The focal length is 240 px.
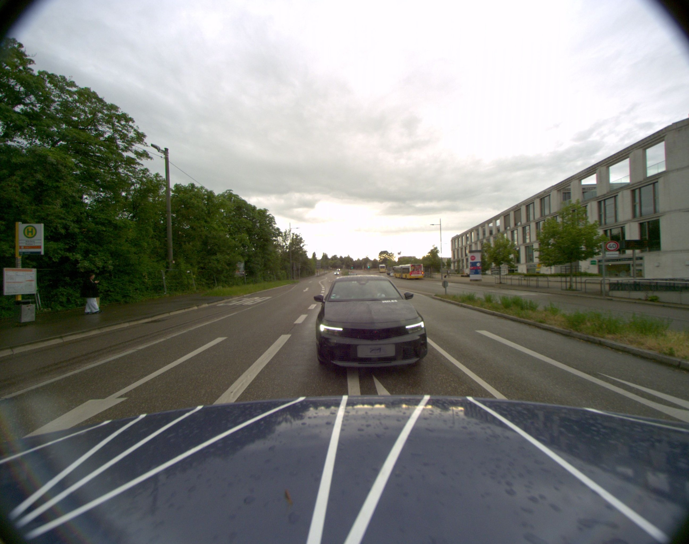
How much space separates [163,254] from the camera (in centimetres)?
1899

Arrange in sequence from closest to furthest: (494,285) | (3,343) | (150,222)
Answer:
(3,343) → (150,222) → (494,285)

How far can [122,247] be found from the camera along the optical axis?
13417mm

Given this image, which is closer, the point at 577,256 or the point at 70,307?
the point at 70,307

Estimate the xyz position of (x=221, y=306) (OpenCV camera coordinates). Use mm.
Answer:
(-7289, 1854, 14153)

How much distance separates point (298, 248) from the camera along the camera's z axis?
6594 cm

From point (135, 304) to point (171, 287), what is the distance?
4.63 meters

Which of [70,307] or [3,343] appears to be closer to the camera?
[3,343]

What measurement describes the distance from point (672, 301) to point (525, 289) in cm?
926

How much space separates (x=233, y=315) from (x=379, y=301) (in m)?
7.98

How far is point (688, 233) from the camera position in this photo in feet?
75.4

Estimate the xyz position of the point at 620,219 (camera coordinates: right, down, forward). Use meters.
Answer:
(32.84, -6.61, 28.94)

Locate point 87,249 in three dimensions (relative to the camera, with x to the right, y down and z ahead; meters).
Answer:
(-12.57, -1.25, 11.79)

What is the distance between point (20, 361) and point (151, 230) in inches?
529

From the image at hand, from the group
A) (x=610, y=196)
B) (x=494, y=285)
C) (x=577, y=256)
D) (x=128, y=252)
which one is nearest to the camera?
(x=128, y=252)

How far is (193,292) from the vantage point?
20327mm

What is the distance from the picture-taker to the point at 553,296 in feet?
52.3

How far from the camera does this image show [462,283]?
30.3 m

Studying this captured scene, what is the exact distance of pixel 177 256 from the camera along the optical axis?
80.0ft

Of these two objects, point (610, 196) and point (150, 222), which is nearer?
point (150, 222)

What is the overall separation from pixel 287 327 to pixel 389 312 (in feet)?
14.2

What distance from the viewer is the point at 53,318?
33.2 ft

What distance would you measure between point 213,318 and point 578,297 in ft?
67.2
